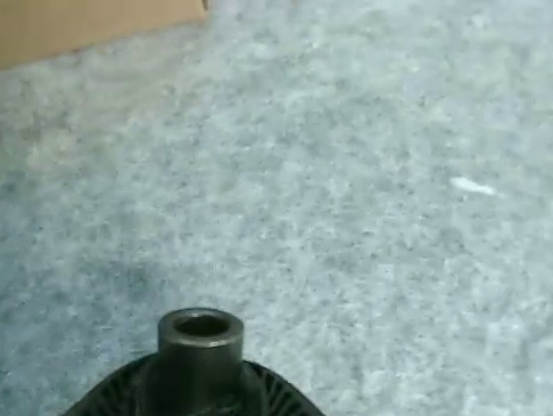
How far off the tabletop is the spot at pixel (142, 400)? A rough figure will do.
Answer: about 5 cm
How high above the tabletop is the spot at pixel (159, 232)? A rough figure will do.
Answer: about 0 cm
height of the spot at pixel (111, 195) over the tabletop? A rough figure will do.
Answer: about 0 cm
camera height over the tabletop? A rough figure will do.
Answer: about 16 cm
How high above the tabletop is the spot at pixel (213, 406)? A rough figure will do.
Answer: about 5 cm
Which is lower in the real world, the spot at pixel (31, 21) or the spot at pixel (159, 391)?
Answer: the spot at pixel (31, 21)
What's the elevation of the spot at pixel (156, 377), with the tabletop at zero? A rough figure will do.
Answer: about 5 cm
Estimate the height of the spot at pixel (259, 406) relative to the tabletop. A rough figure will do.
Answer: about 5 cm
